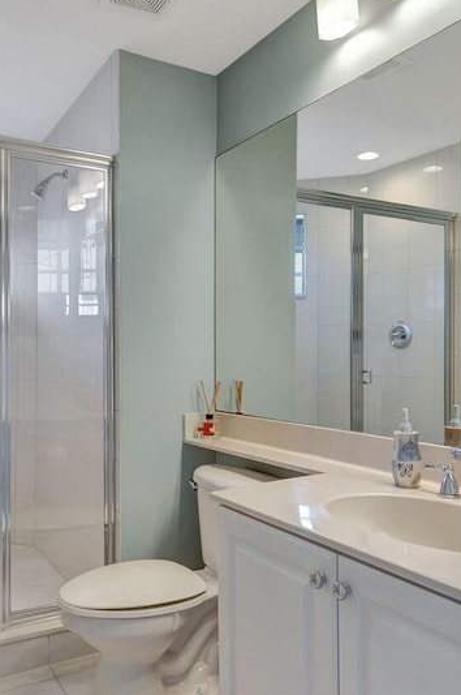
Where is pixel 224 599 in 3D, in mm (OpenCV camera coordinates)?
(-16, 619, 1396)

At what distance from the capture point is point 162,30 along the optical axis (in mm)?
2207

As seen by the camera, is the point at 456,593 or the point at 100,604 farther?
the point at 100,604

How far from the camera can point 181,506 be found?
8.02ft

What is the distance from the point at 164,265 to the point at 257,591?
1.49 meters

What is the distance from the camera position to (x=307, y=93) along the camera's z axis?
2.10 m

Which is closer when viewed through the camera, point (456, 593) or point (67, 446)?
point (456, 593)

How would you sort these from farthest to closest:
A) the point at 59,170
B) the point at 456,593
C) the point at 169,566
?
1. the point at 59,170
2. the point at 169,566
3. the point at 456,593

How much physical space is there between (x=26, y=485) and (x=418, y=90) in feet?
6.49

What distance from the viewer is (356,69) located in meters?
1.91

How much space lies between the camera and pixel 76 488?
8.18 ft

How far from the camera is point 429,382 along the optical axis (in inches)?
67.0

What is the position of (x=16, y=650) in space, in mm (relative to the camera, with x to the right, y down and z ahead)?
(-806, 1140, 2068)

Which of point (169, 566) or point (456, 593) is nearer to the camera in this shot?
point (456, 593)

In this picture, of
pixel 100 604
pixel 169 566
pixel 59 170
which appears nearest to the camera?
pixel 100 604

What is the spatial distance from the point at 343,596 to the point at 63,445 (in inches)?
69.0

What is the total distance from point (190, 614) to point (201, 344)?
3.57 ft

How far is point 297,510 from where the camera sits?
1285mm

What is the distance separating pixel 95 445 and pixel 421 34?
182 cm

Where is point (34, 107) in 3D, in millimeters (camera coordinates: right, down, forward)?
(-972, -1171, 2873)

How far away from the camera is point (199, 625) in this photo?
6.57 feet

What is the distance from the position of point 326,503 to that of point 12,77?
7.37 ft

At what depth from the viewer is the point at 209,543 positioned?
7.15 ft
